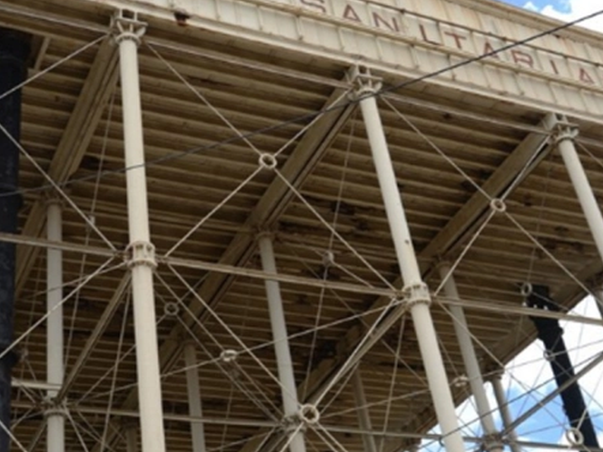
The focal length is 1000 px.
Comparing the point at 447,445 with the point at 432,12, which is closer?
the point at 447,445

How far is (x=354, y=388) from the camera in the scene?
29.8 metres

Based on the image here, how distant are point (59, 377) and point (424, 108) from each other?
916 centimetres

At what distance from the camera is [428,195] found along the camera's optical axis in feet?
80.0

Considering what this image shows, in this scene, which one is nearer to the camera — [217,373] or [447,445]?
[447,445]

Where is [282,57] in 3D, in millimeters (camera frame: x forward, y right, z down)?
(19231, -365, -3237)

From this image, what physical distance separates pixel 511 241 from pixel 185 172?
9.32m

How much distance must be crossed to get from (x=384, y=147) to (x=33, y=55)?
6.75 metres

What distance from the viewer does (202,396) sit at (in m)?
31.0

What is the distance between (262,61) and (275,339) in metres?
5.73

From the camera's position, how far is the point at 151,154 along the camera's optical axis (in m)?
21.2

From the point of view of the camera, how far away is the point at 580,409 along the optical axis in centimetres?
2727

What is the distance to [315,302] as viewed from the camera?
27.4 metres

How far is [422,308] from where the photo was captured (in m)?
17.1

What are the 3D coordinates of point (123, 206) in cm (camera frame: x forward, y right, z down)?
(2252, -402, -44)

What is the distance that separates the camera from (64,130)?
2023 cm

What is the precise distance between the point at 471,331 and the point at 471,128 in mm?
9049

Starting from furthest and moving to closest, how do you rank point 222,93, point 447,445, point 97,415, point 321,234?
point 97,415 > point 321,234 > point 222,93 > point 447,445

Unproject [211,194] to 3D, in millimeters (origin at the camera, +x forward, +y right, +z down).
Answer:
(22694, -2035, -724)

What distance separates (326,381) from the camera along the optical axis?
29.3m

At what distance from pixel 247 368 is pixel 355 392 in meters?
3.84

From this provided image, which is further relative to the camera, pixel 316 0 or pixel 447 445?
pixel 316 0

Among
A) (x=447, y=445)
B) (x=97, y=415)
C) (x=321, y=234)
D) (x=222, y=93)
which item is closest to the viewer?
(x=447, y=445)
